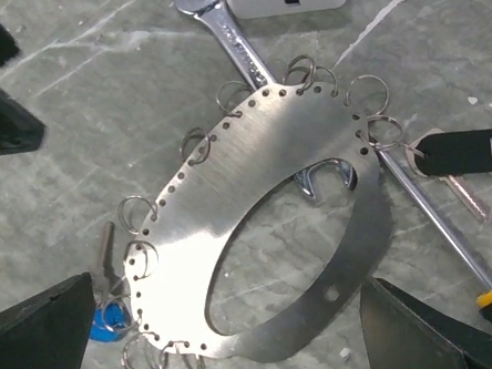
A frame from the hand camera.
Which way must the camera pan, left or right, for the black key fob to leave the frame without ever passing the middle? left
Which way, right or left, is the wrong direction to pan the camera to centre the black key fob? left
